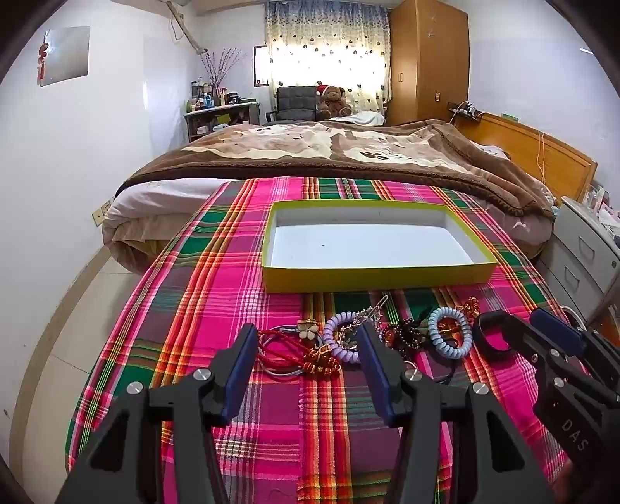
From the camera, how far is pixel (149,374) in cm?
about 15.7 cm
Compute the depth of pixel (395,122) in camera coordinates. Answer in cm.
about 201.2 cm
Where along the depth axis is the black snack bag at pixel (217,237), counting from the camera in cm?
not in view
Give the 3D distance separating the plaid cloth at pixel (186,278) and pixel (328,304). Answer in cm.
about 16.2 cm
